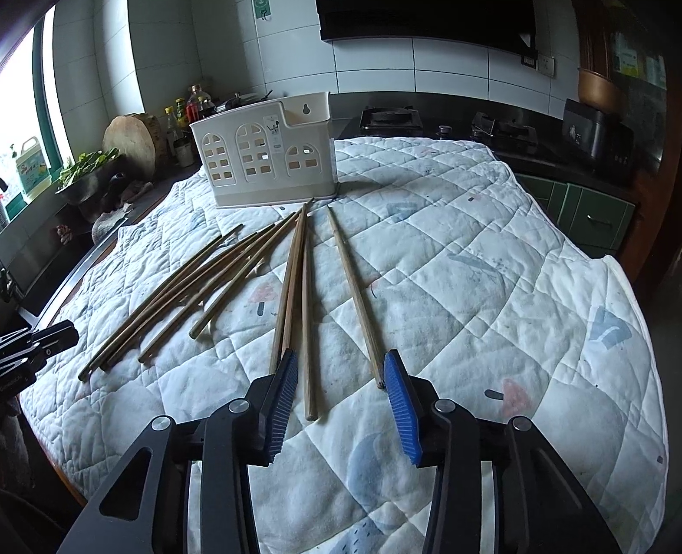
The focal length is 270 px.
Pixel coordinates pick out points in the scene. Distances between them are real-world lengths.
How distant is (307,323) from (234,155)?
0.856 ft

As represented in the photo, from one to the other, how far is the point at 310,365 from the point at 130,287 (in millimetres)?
267

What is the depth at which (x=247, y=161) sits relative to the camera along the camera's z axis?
0.318m

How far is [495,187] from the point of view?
0.351m

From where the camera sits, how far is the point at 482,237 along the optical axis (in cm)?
25.7

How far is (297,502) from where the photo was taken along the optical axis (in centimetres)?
10.1

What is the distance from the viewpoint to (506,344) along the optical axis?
0.160 metres

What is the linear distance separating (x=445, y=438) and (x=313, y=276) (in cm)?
18.8

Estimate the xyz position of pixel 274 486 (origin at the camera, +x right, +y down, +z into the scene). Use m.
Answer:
(-0.036, 0.113, 0.109)

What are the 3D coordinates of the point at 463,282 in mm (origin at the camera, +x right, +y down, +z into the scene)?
(104, 4, 211)

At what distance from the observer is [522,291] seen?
7.69 inches

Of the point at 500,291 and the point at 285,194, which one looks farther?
the point at 285,194

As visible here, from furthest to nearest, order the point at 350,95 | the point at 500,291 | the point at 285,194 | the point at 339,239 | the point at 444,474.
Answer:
the point at 350,95 > the point at 285,194 > the point at 339,239 > the point at 500,291 > the point at 444,474

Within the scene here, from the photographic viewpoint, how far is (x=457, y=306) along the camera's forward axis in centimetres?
19.4

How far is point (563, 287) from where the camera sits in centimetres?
18.3

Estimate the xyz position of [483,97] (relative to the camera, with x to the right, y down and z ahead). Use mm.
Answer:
(617, -790, 842)

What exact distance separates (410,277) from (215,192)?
0.313 meters

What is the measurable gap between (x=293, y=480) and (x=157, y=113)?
47.25 inches

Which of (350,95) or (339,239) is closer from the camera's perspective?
(339,239)

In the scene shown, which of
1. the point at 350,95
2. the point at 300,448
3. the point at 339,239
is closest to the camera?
the point at 300,448

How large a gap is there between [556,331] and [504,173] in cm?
34.9

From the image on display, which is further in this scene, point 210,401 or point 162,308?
point 162,308

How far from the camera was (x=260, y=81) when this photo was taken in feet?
3.104
